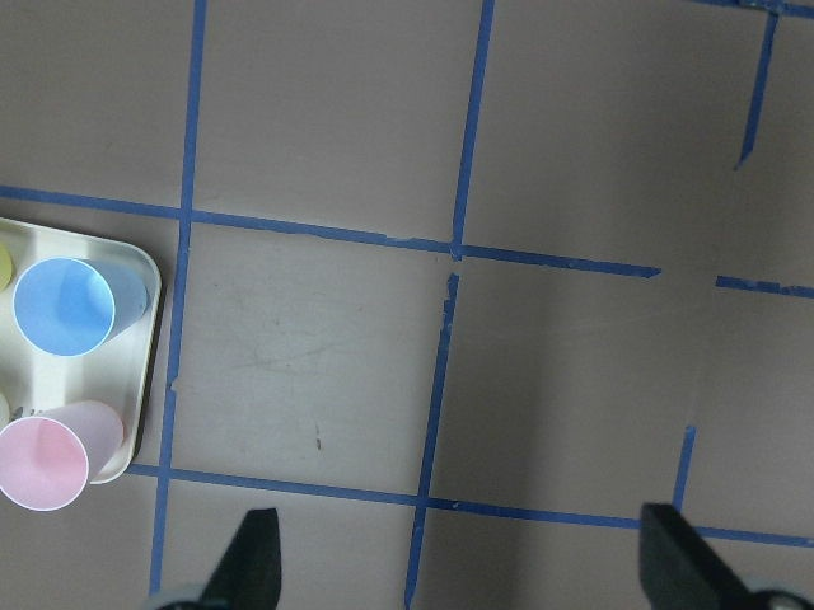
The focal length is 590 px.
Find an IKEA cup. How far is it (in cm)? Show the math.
Pixel: (74, 304)
Opposite edges: (80, 259), (80, 355)
Size in pixels = 355 - 259 = 96 px
True size ~ 8.0 cm
Depth = focal length * true size / size in pixels = 590 * 8.0 / 96 = 49.2 cm
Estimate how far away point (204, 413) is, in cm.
53.7
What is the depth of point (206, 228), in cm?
51.6
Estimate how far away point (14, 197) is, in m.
0.508
